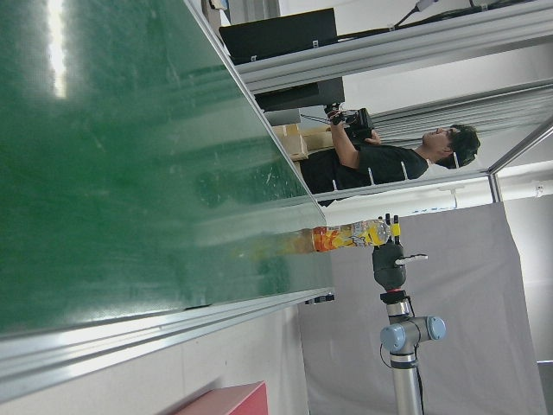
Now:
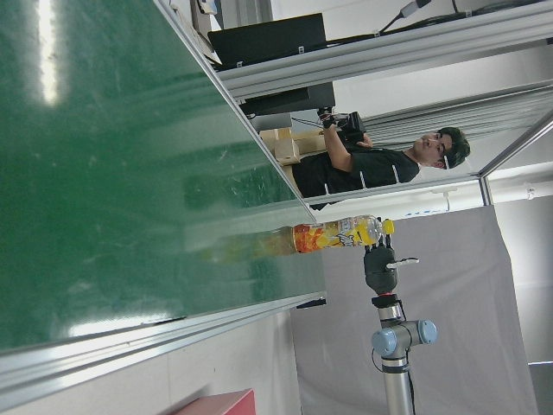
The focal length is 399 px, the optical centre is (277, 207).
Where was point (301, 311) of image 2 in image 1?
[308, 307]
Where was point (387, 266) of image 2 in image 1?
[396, 262]
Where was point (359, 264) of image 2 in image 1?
[367, 260]
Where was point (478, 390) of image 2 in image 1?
[486, 387]
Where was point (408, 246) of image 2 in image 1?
[416, 243]
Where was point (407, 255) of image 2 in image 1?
[416, 251]
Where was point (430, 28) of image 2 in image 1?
[445, 22]
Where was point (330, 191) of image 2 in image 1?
[338, 187]
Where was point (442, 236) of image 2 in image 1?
[451, 233]
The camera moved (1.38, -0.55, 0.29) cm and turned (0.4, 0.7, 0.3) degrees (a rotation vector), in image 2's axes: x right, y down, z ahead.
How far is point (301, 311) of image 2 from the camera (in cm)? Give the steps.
Same point in image 1: (308, 307)
Lens distortion: small
With the camera's turn undone = (308, 307) rotated by (-0.4, -0.7, -0.3) degrees = (304, 310)
Disparity in x = 304 − 301 = 3 px, too small to triangulate
Estimated depth ≈ 173.5 cm
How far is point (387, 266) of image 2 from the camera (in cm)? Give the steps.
Same point in image 1: (396, 262)
Lens distortion: small
With the camera's turn undone = (396, 262) rotated by (-0.4, -0.7, -0.3) degrees = (391, 264)
Disparity in x = 391 − 387 = 4 px, too small to triangulate
Estimated depth ≈ 136.3 cm
